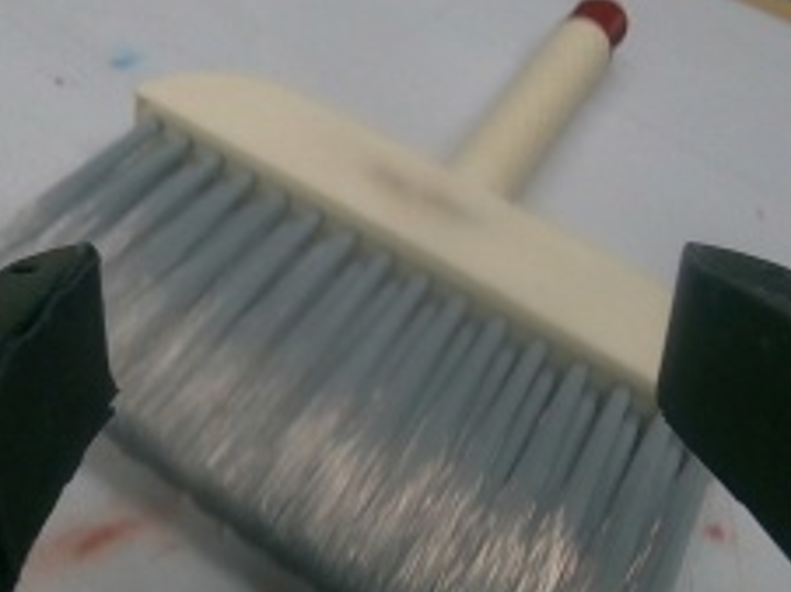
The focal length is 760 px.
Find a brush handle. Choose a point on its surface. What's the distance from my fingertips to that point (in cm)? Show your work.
Where the fingertips would meet: at (384, 310), depth ≈ 11.2 cm
Brush handle: at (551, 89), depth ≈ 23.8 cm
Forward = object depth − fingertip depth = 23.8 − 11.2 = 12.6 cm
Right of the fingertips ≈ 6.2 cm
Down from the fingertips ≈ -6.2 cm
Distance = √(forward² + right² + down²) = √(12.6² + 6.2² + (-6.2)²) = 15.4 cm
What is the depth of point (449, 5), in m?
0.301
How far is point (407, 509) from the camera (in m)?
0.138
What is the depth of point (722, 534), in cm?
16.4
